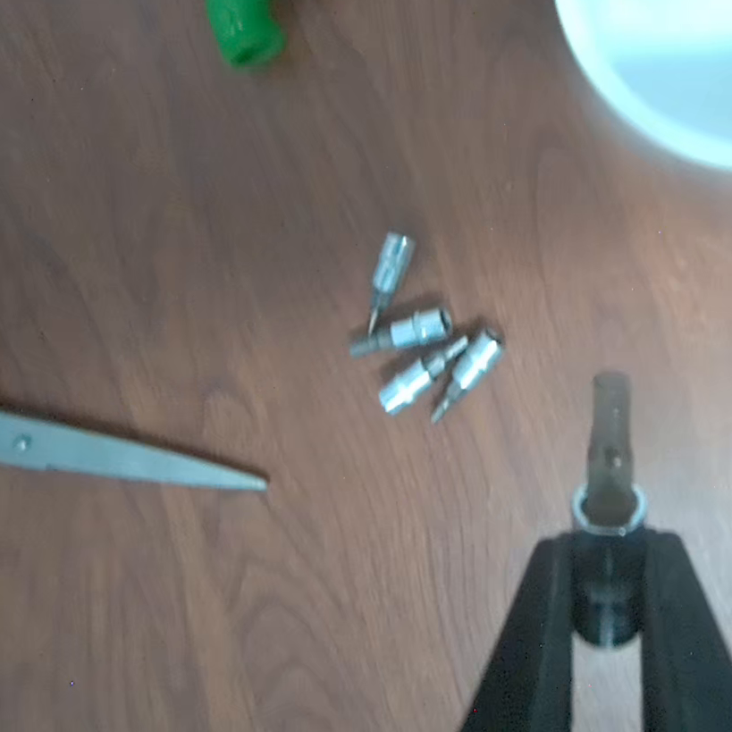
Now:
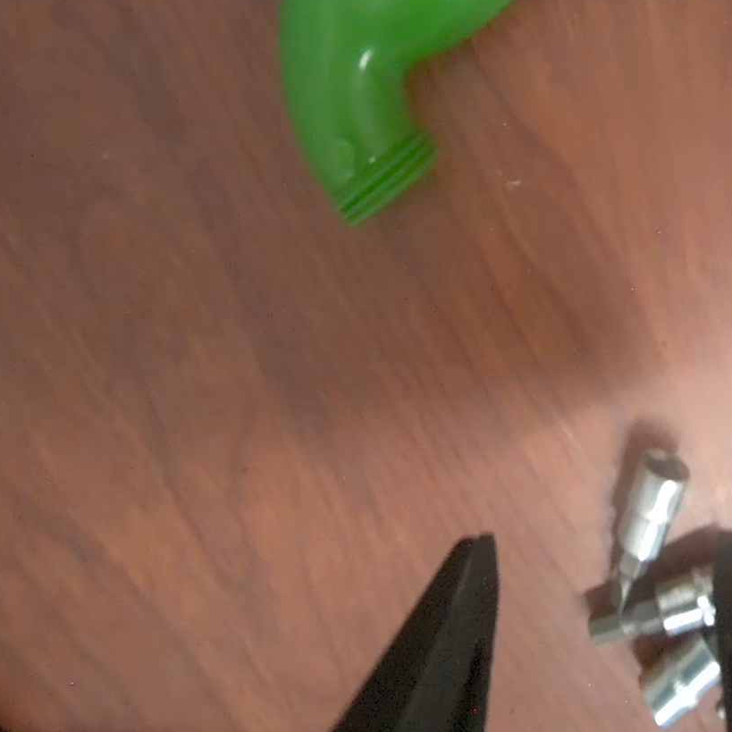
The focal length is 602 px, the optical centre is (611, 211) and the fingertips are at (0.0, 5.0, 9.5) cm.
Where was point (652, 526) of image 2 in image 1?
[391, 267]
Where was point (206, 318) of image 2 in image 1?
[151, 131]
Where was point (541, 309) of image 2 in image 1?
[341, 139]
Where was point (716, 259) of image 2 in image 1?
[446, 119]
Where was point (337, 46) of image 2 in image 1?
out of view
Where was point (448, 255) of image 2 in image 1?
[291, 102]
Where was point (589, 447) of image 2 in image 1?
[363, 228]
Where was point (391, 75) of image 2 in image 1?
out of view
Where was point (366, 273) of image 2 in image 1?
[244, 111]
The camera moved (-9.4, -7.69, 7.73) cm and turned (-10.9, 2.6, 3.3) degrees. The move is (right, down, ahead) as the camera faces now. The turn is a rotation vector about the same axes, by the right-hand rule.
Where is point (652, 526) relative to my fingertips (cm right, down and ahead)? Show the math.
Same point in image 1: (391, 267)
Lens distortion: small
Without the rotation = (391, 267) rotated by (10.9, -2.6, -3.3) degrees = (360, 166)
Shift in y = 166 - 526 = -360 px
Pixels from centre = 166 - 211 = -45 px
Depth = (focal length · move down - pixels from centre · move ahead) / shift = (602 · (-7.69) - (-45) · 7.73) / (-360) = (-4629.38 - (-347.85)) / (-360) = -4281.53 / (-360) = 11.9 cm
Right of the camera ≈ 0.8 cm
Down from the camera ≈ 5.8 cm
Offset = (right, down, depth) - fingertips = (0.8, 5.8, 11.9) - (0.0, 5.0, 9.5) = (0.8, 0.8, 2.4) cm
If I closed now, would that point be between the fingertips? no
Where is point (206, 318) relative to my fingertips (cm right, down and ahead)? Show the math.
Same point in image 1: (151, 131)
Lens distortion: small
Without the rotation = (151, 131) rotated by (10.9, -2.6, -3.3) degrees = (78, 35)
Shift in y = 35 - 318 = -283 px
Pixels from centre = 35 - 211 = -176 px
Depth = (focal length · move down - pixels from centre · move ahead) / shift = (602 · (-7.69) - (-176) · 7.73) / (-283) = (-4629.38 - (-1360.48)) / (-283) = -3268.9 / (-283) = 11.6 cm
Right of the camera ≈ -7.8 cm
Down from the camera ≈ 1.9 cm
Offset = (right, down, depth) - fingertips = (-7.8, 1.9, 11.6) - (0.0, 5.0, 9.5) = (-7.8, -3.1, 2.1) cm
If I closed now, would that point be between the fingertips? no
